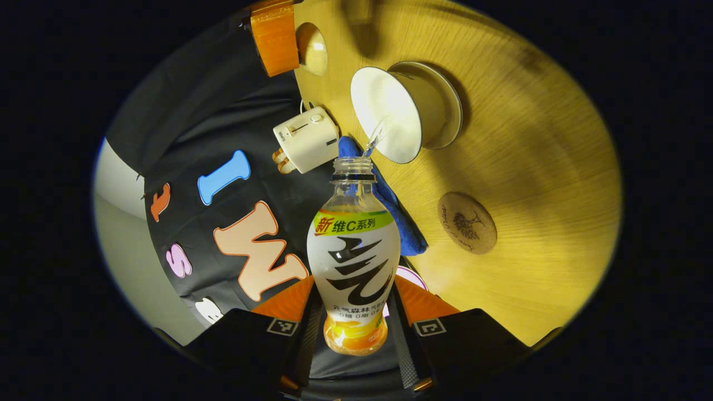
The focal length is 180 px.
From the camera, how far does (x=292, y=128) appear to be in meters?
0.371

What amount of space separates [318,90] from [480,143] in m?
0.435

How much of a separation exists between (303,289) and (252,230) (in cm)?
65.2

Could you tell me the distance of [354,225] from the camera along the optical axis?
8.8cm

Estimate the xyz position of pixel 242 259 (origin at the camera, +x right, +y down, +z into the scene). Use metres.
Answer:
(-0.471, 0.256, 0.588)

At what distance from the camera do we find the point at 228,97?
508mm

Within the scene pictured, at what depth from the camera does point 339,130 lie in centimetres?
42.0

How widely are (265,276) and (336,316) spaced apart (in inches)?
24.78

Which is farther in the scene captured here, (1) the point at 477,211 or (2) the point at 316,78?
(2) the point at 316,78

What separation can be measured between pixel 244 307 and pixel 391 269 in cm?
80.7

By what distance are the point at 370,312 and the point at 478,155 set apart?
0.163 metres

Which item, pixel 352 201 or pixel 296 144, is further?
pixel 296 144

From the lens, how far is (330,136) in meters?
0.404

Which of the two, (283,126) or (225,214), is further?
(225,214)

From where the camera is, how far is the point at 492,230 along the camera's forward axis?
15.3 centimetres

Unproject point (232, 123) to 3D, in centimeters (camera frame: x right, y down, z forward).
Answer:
(-55.2, -40.7, 56.4)

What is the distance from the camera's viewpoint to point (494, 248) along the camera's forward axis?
16.2 centimetres

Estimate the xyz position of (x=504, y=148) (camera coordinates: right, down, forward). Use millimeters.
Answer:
(113, -48, 95)

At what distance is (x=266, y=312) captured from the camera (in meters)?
0.071

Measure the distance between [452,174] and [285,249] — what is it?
624 millimetres

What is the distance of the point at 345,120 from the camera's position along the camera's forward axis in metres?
0.357

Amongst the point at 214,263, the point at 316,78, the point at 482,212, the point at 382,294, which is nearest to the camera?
the point at 382,294

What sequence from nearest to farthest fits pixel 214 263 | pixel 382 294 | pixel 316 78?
pixel 382 294 < pixel 316 78 < pixel 214 263
